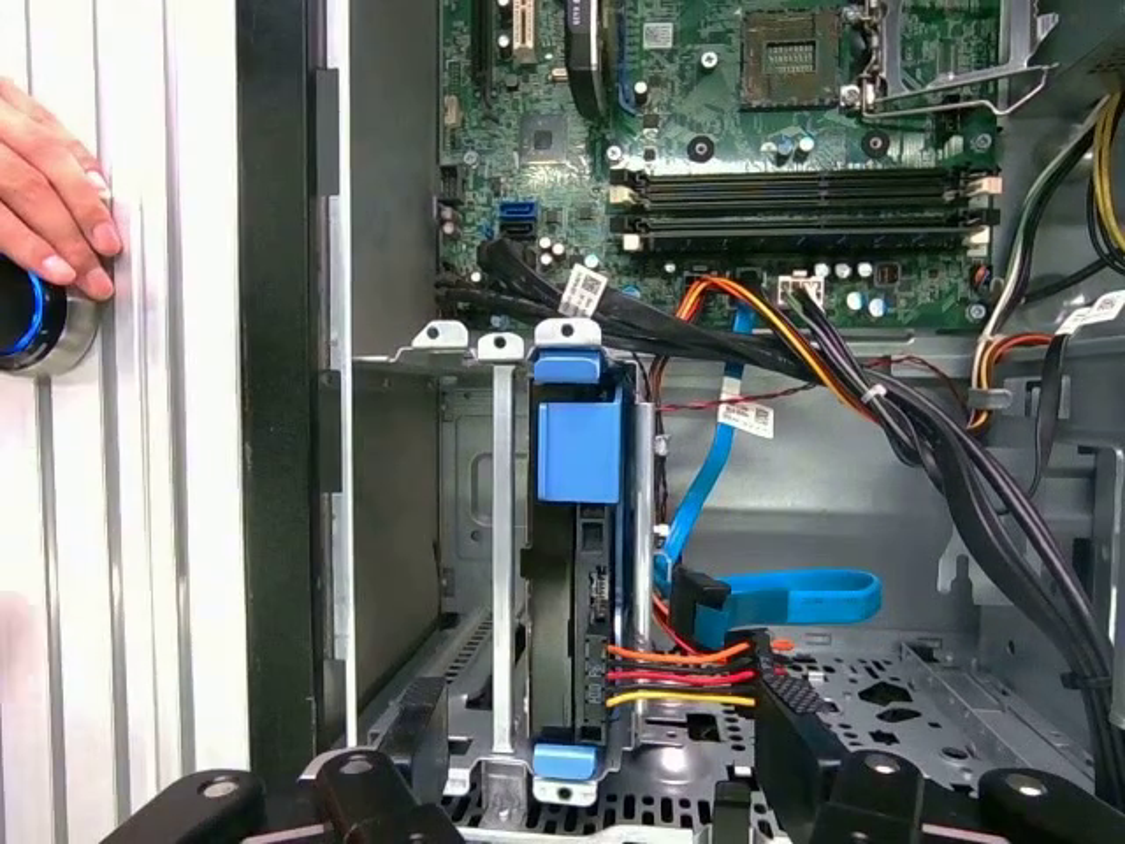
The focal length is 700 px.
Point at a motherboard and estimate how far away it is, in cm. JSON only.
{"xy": [661, 145], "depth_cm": 31.3}
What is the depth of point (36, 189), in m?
0.34
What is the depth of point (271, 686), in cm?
17.9
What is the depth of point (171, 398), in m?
0.37
